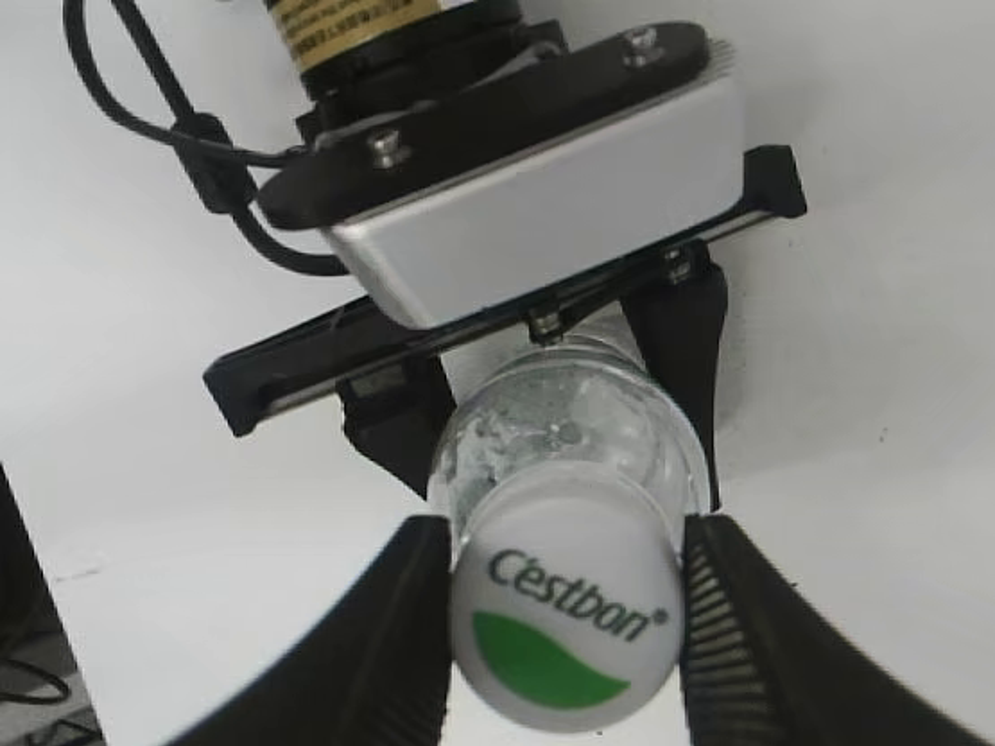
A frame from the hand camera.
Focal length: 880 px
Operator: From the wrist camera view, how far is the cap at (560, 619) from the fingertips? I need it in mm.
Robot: around 15 mm
